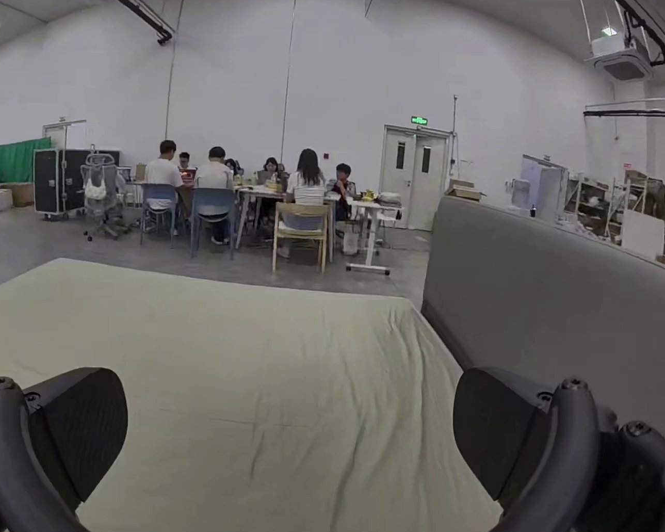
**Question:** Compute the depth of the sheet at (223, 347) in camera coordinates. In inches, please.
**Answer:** 34.5 in

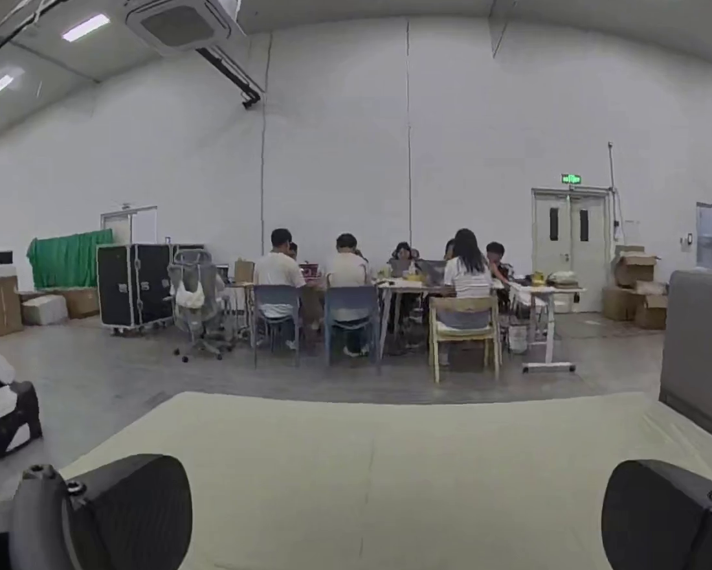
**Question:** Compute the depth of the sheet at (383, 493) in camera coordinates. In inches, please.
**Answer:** 32.0 in

